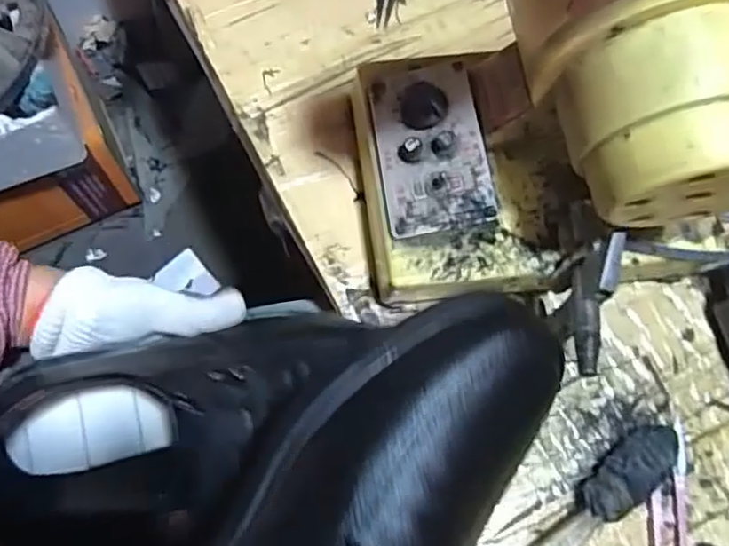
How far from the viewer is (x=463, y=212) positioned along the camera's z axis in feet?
1.342

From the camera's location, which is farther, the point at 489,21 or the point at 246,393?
the point at 489,21

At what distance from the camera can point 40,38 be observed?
2.161ft

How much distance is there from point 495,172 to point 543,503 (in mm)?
214

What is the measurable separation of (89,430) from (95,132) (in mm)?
522

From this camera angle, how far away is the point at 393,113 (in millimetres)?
433

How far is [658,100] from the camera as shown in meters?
0.304

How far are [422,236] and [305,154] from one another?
0.130m

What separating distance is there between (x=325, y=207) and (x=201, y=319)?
0.458 feet

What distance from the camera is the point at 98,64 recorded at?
3.327 ft

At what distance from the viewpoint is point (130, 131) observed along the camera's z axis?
1.013m

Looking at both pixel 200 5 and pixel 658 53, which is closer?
pixel 658 53

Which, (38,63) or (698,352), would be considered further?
(38,63)

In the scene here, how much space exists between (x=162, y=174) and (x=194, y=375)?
0.730 metres

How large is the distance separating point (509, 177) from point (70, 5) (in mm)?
823

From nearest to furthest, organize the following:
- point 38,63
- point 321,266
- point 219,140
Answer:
point 321,266 < point 38,63 < point 219,140

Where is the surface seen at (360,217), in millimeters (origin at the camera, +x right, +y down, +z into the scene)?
(-5, -42, 485)

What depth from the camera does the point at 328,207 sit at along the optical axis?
1.587ft

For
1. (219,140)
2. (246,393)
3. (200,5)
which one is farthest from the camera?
(219,140)

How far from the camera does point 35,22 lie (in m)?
0.660

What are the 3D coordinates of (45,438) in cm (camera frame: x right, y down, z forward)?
(-19.0, 9.8, 37.4)

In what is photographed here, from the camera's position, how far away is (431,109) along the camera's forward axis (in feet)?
1.370

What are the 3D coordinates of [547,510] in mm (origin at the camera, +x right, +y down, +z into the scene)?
(112, 148, 441)
